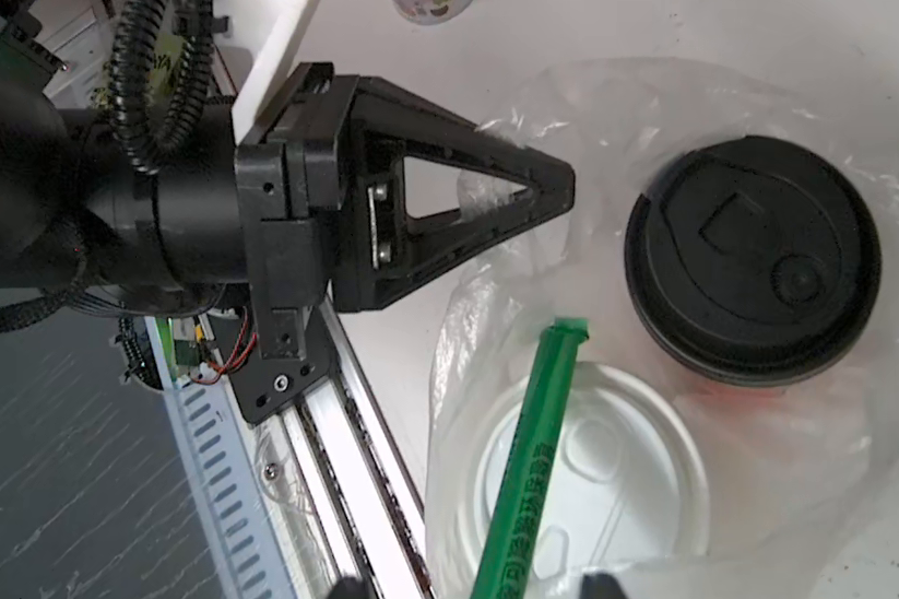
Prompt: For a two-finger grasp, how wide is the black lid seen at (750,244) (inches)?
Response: Approximately 3.4 inches.

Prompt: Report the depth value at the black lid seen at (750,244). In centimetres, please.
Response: Approximately 26.1 centimetres.

